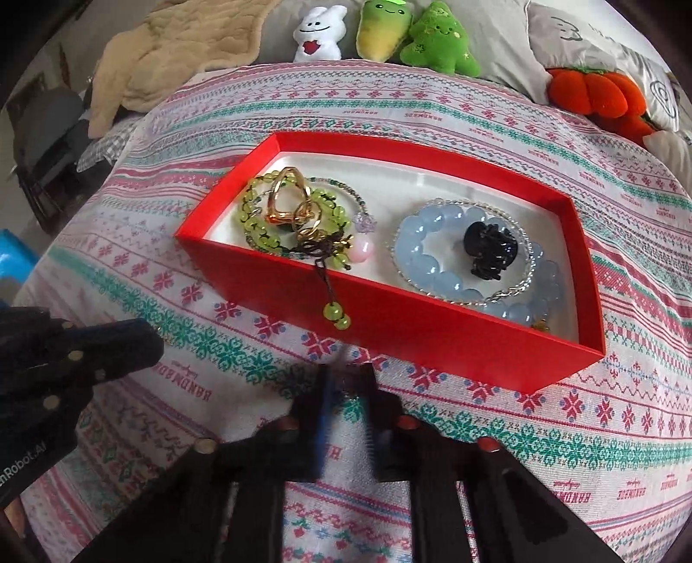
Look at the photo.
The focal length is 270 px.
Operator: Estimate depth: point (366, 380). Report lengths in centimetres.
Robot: About 10.6 cm
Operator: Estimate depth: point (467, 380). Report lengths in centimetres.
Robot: About 11.2 cm
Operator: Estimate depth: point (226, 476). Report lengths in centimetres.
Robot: About 6.1 cm
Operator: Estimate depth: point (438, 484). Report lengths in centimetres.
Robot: About 5.4 cm
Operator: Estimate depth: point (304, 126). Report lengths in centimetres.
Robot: About 21.5 cm
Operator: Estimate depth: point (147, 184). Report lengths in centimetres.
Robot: About 21.0 cm
